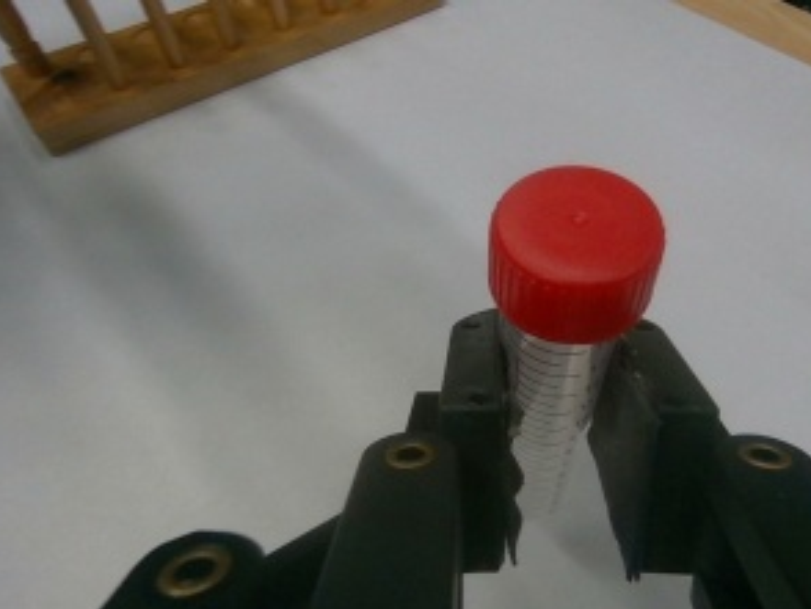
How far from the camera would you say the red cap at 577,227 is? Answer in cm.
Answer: 6.3 cm
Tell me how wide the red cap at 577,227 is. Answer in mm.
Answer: 17 mm
